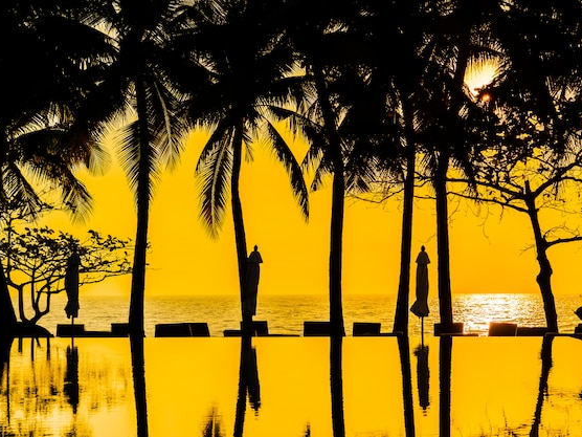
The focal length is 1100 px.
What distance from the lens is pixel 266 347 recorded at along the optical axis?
24.7 meters

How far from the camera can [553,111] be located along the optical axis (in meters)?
19.1

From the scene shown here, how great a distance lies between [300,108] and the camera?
36098 mm

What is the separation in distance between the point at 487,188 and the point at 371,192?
12.4 ft

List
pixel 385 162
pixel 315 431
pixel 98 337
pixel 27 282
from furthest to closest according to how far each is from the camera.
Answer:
pixel 27 282 > pixel 98 337 > pixel 385 162 > pixel 315 431

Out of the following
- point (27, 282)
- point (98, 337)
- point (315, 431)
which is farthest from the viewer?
point (27, 282)

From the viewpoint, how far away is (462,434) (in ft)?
32.3

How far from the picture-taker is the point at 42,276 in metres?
45.7

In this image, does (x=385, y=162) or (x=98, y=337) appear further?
(x=98, y=337)

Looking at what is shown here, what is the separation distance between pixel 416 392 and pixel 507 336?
56.6ft

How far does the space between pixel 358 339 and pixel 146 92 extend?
9.47m

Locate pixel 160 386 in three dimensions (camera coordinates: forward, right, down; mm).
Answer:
(14601, -1731, 2224)

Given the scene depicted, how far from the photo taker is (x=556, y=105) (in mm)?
19373

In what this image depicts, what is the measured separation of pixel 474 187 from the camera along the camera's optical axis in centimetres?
3008

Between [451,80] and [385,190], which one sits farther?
[385,190]

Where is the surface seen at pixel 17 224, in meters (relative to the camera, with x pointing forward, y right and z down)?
(43.74, -10.90, 0.25)

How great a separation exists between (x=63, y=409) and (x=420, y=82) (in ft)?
41.9

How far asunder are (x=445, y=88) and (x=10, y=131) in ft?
34.7

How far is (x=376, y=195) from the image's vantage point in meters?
36.7

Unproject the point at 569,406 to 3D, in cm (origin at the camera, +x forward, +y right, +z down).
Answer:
(1192, 301, 202)

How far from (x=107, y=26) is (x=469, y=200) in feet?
42.3

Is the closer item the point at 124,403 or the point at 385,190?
the point at 124,403

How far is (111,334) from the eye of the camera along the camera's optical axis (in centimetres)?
3254
